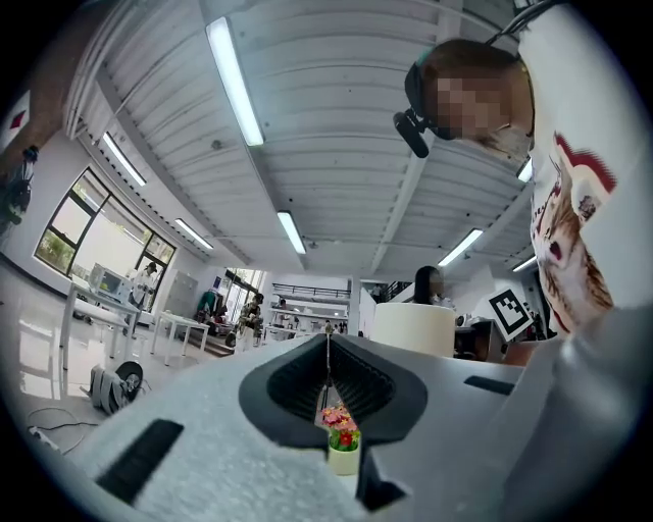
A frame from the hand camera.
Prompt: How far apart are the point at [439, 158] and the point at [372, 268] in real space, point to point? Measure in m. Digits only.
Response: 3.007

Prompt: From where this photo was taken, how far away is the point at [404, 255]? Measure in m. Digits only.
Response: 3.494

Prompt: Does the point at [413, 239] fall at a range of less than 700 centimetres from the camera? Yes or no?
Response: yes

